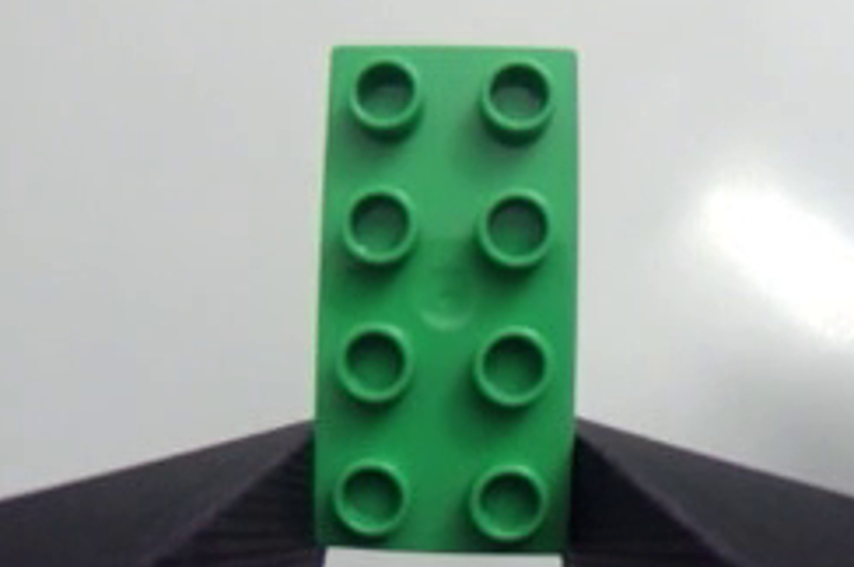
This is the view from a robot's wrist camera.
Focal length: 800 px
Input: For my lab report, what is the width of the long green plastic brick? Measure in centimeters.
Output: Around 3.1cm across.
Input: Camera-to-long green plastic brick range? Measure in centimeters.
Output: About 9.4cm from the camera.
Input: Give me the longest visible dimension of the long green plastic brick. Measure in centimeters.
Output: It comes to about 6.2cm.
